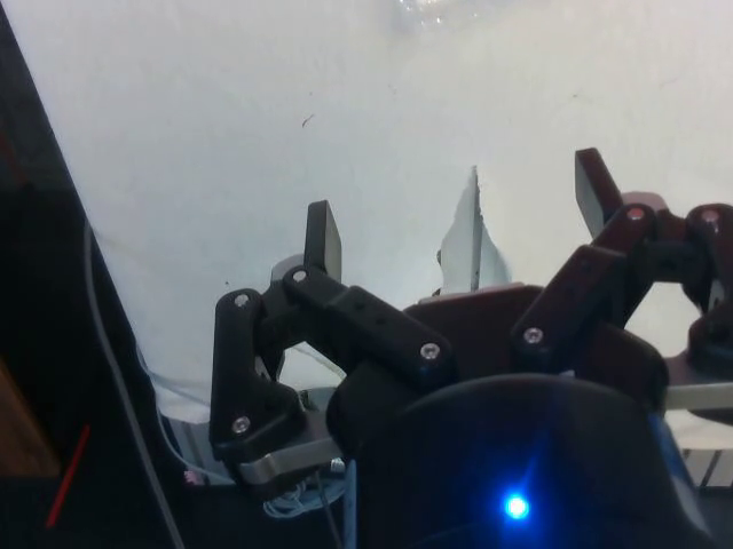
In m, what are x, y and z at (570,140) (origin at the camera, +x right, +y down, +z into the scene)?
(0.175, -0.127, 0.607)

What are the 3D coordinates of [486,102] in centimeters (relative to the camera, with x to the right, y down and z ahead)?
(9.9, -15.5, 58.7)

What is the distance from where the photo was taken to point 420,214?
66.4 centimetres

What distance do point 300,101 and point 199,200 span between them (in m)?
0.147

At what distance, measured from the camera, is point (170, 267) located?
72.1 centimetres

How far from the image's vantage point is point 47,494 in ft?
3.341

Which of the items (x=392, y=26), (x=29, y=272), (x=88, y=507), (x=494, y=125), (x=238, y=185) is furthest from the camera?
(x=29, y=272)

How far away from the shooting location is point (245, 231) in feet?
2.254

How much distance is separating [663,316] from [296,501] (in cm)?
54.2

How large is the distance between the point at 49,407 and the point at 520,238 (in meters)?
0.832

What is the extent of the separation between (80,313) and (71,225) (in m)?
0.287

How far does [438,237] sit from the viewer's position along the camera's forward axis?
681mm

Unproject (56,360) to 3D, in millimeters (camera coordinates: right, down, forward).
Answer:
(-537, 128, 1210)

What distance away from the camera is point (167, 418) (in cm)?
88.7

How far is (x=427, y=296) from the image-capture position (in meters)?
0.730

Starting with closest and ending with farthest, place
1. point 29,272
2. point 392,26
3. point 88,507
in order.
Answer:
point 392,26 → point 88,507 → point 29,272

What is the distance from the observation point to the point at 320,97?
590 millimetres

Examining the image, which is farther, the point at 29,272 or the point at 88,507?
the point at 29,272

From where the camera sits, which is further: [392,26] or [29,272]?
[29,272]

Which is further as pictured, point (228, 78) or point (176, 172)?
point (176, 172)

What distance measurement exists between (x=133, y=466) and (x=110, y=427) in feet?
0.289

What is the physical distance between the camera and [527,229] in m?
0.670

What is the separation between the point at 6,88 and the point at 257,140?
1.129 m
